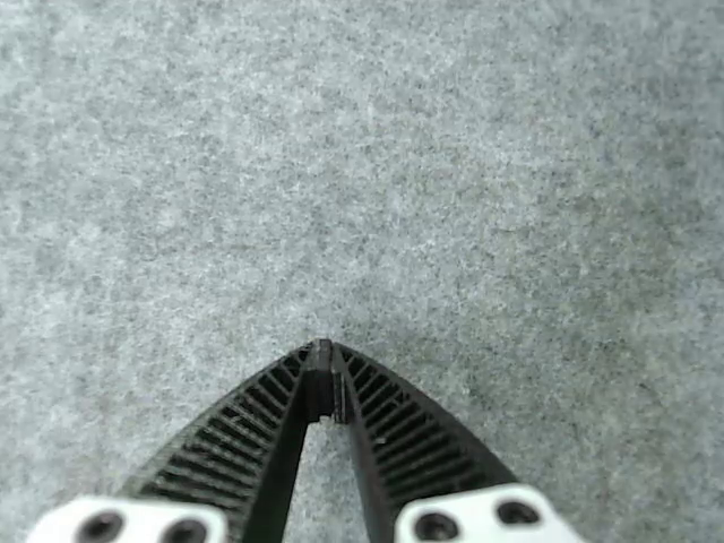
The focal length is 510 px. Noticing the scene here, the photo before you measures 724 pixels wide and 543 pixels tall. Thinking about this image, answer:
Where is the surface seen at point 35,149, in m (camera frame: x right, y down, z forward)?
(-0.090, -0.033, 0.148)

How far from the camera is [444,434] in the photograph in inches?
3.55

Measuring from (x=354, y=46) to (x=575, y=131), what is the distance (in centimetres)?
6.5

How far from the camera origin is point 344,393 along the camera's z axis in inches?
4.29

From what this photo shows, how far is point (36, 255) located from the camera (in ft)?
0.47

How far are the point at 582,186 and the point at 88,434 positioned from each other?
147 mm

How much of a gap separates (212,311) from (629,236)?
4.42 inches

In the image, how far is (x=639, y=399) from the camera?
0.13m

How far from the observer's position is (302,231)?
0.14 metres

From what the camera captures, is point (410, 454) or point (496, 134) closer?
point (410, 454)

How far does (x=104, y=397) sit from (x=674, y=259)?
154 millimetres

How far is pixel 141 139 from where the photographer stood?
5.75 inches

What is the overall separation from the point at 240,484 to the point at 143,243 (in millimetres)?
82

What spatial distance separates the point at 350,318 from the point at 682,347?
8.5 centimetres

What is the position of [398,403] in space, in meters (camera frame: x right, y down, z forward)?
(0.009, 0.027, 0.101)

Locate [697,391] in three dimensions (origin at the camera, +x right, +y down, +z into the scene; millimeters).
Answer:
(87, 32, 130)

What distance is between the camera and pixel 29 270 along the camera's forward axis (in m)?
0.14

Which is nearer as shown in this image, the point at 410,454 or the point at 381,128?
the point at 410,454

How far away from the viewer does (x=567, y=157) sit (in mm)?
139

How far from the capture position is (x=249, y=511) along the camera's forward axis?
0.251 ft

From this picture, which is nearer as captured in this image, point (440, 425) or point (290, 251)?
point (440, 425)
